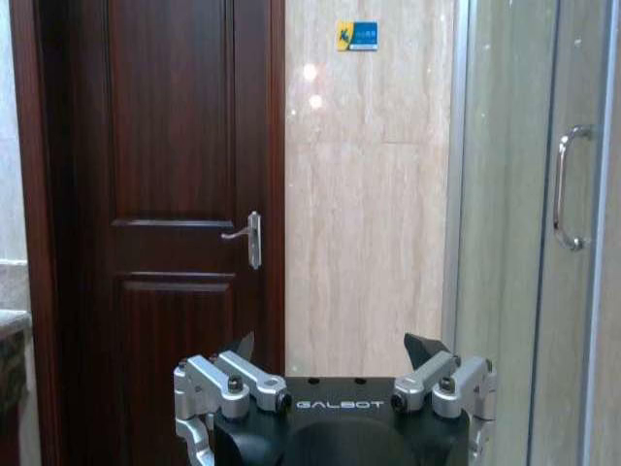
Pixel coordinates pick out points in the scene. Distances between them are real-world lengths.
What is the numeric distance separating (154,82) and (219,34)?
253mm

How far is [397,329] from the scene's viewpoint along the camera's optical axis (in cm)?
102.0

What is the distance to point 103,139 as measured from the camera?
1084 mm

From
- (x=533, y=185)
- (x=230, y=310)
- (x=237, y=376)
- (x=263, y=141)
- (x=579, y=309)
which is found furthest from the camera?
(x=230, y=310)

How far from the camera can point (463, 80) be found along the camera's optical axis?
0.941 metres

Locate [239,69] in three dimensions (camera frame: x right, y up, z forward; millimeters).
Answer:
(-258, 430, 1054)

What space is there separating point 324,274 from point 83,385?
3.086 feet

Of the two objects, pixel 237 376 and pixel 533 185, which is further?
pixel 533 185

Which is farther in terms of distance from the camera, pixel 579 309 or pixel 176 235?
pixel 176 235

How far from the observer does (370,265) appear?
3.303 ft

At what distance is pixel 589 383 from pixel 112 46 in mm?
1426

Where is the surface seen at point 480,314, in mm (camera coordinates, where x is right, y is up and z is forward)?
(446, -149, 860)

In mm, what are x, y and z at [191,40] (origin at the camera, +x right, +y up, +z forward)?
(-417, 502, 1048)

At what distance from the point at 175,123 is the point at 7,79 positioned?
1.707 feet

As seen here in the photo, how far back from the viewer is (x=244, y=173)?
108.5 cm

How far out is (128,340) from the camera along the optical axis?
3.759 ft

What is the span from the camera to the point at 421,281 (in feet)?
3.313

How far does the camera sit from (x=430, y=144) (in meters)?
0.979

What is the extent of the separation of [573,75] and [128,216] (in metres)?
1.252

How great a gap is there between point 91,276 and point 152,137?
43.9 cm

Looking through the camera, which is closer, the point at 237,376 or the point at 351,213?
the point at 237,376

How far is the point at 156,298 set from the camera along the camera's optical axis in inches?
44.52

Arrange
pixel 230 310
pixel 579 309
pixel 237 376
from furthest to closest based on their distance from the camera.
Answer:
pixel 230 310 > pixel 579 309 > pixel 237 376
